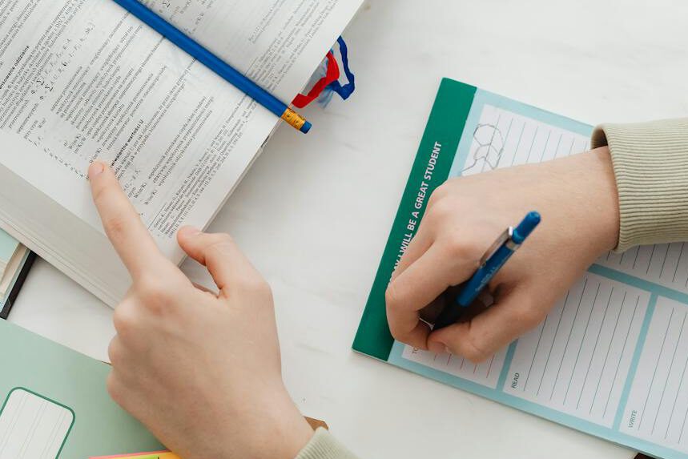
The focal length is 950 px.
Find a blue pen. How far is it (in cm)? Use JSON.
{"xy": [488, 269], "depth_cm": 42.4}
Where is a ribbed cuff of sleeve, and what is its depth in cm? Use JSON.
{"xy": [686, 179], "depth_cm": 46.4}
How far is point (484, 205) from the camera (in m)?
0.466
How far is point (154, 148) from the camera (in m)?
0.491
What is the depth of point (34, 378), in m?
0.490
